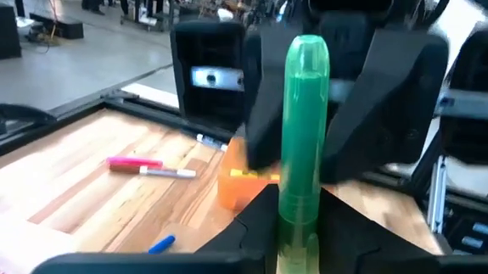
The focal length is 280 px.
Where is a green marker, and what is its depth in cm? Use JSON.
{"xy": [307, 58], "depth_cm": 6.6}
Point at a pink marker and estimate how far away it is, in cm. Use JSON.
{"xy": [131, 161], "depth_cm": 46.2}
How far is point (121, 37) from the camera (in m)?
4.339
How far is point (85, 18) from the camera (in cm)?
480.5
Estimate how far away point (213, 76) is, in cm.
15.7
